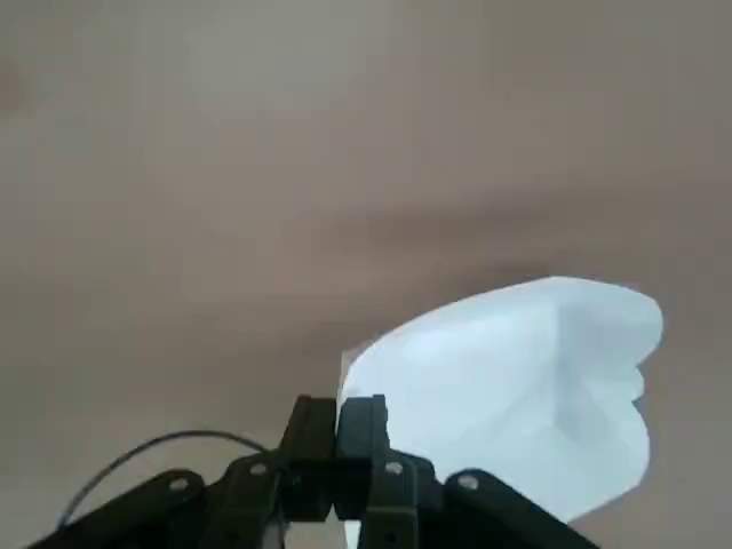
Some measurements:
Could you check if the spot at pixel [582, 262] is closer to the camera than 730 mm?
Yes
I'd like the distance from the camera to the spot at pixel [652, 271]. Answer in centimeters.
It's 32.4 cm away.
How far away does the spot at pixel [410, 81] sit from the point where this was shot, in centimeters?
Maybe 28.9 cm.
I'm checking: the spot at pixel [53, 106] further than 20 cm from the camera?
Yes
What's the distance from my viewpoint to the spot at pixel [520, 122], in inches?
It's roughly 11.6 in from the lens.
